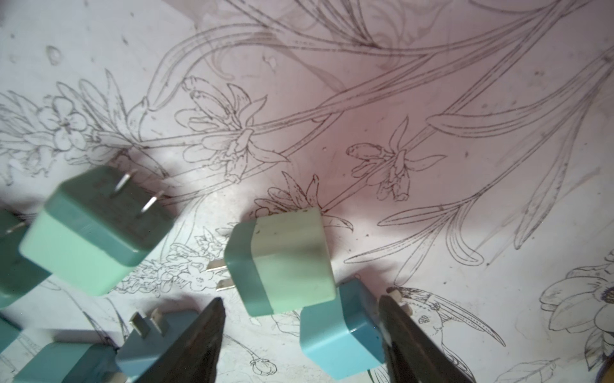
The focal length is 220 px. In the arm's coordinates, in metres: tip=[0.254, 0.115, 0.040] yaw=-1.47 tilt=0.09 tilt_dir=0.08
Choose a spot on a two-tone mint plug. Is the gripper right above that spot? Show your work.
Two-tone mint plug: pixel (276, 261)
Going straight down, the gripper lands at: (303, 295)
Offset right in the picture ≈ -0.012 m
Offset up in the picture ≈ 0.019 m
Picture right, in the arm's axes = (cos(yaw), sin(yaw)) = (cos(-1.47), sin(-1.47)) = (0.101, -0.995)
Picture up, in the arm's axes = (-sin(yaw), cos(yaw)) = (0.995, 0.101)
Move = offset right × picture right + offset up × picture up = -0.012 × (0.101, -0.995) + 0.019 × (0.995, 0.101) = (0.018, 0.014) m
Target = tip + move = (0.254, 0.115) + (0.018, 0.014) = (0.272, 0.129) m
Length of the move = √(0.018² + 0.014²) = 0.023 m
Lined up (within 0.02 m)? 0.023 ≥ 0.02, so no
